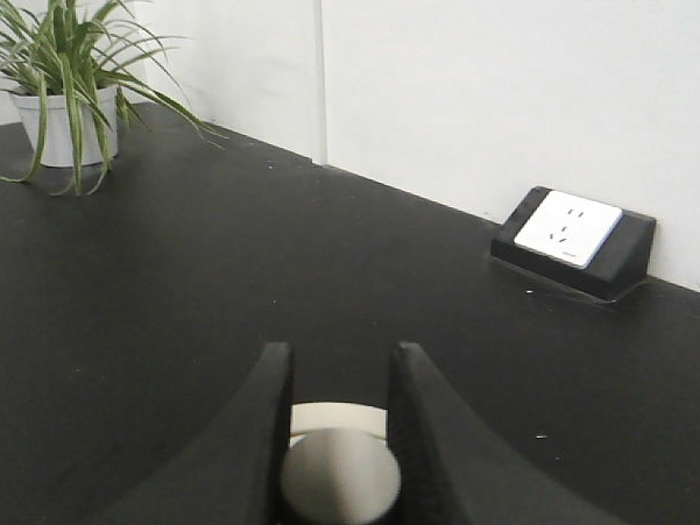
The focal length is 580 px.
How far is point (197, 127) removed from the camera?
115.0cm

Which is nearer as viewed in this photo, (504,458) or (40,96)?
(504,458)

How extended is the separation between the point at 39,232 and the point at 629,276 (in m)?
0.725

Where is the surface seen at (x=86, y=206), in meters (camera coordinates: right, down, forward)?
(-0.389, -0.083, 0.851)

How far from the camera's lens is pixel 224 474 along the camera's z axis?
7.6 cm

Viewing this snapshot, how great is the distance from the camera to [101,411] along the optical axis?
462 mm

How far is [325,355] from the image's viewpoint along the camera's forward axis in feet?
1.714

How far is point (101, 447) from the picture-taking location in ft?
1.401

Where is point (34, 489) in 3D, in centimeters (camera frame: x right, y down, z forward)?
(-21.2, 15.2, 39.3)

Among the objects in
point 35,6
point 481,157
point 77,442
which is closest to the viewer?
point 77,442

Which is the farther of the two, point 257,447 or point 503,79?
point 503,79

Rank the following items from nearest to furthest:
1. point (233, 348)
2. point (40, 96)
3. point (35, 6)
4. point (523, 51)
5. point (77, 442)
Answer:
point (77, 442) → point (233, 348) → point (523, 51) → point (40, 96) → point (35, 6)

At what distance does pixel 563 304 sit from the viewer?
590mm

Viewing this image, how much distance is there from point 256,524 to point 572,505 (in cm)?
3.7

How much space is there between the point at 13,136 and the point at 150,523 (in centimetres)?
137.3

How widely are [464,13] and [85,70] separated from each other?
0.644 metres

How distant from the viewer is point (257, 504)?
0.235 feet

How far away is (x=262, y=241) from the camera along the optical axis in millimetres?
736

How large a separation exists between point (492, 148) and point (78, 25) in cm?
71.9

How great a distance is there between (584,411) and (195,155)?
2.752 feet

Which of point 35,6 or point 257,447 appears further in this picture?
point 35,6

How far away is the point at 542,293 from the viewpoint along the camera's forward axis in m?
0.609

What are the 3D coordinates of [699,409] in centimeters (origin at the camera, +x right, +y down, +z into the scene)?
(26.6, 11.2, 45.4)
